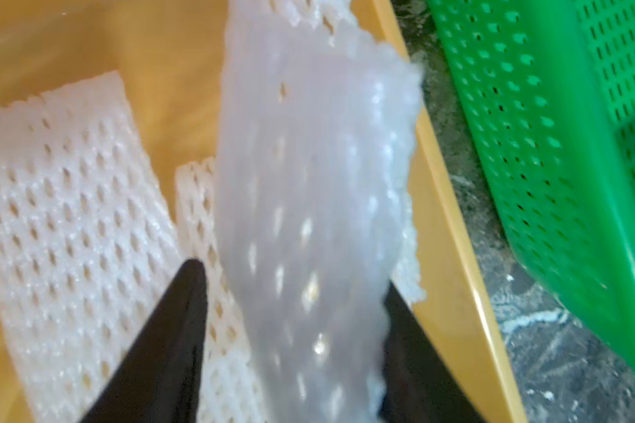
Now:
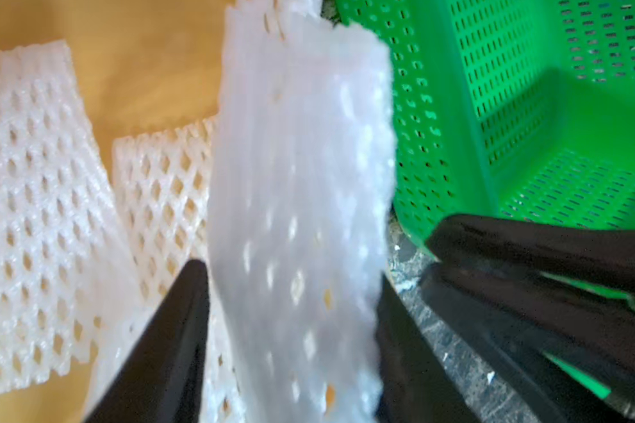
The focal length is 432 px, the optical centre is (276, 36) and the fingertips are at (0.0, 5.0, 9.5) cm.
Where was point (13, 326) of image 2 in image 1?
[78, 373]
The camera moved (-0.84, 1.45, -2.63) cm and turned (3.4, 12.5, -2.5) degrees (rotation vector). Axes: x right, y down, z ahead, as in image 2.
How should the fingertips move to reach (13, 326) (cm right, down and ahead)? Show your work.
Match in image 1: (78, 373)
Lens distortion: small
Without the rotation = (78, 373) rotated by (-3.4, -12.5, 2.5) degrees = (-86, 459)
Shift in y = 459 − 326 = 133 px
Pixels from centre = 459 − 36 = 423 px
Depth = (focal length × move down − pixels from centre × move ahead) ÷ shift = (432 × 1.45 − 423 × (-2.63)) ÷ 133 = (626.4 − (-1112.49)) ÷ 133 = 1738.89 ÷ 133 = 13.1 cm
Right of the camera ≈ -8.0 cm
Down from the camera ≈ 8.3 cm
Offset = (right, down, depth) − fingertips = (-8.0, 8.3, 13.1) − (0.0, 5.0, 9.5) = (-8.0, 3.3, 3.6) cm
Is that point where the fingertips would close? no
